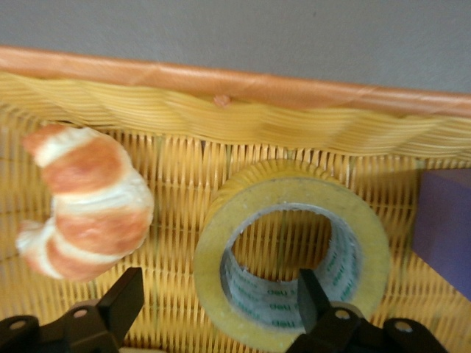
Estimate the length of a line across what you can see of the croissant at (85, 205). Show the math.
Physical size ≈ 9.1 cm
Endpoints: (79, 280), (93, 129)
Apparent size = √((93 − 79)² + (280 − 129)²) = 152 px
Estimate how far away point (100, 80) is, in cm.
12.9
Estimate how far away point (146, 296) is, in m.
0.220
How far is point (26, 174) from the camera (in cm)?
18.6
